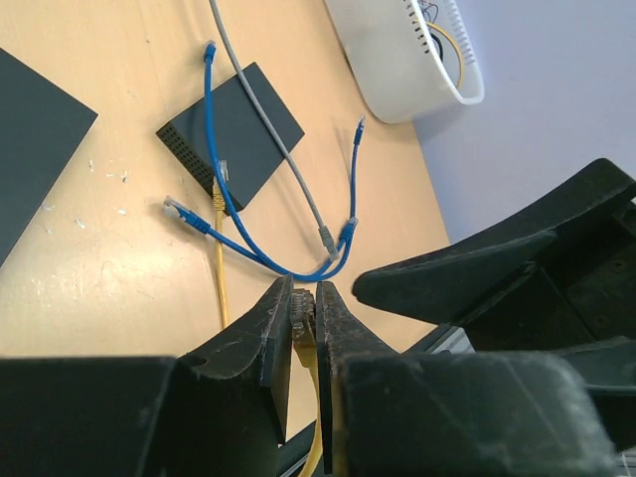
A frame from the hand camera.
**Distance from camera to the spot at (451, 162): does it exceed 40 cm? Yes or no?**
yes

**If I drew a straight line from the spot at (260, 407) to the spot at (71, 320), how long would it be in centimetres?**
around 23.4 cm

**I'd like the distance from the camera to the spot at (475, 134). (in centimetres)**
around 77.6 cm

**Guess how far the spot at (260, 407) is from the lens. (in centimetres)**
around 7.5 cm

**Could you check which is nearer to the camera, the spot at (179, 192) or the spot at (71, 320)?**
the spot at (71, 320)

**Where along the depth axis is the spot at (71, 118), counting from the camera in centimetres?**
around 26.1 cm

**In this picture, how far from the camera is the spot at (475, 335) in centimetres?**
around 19.5 cm

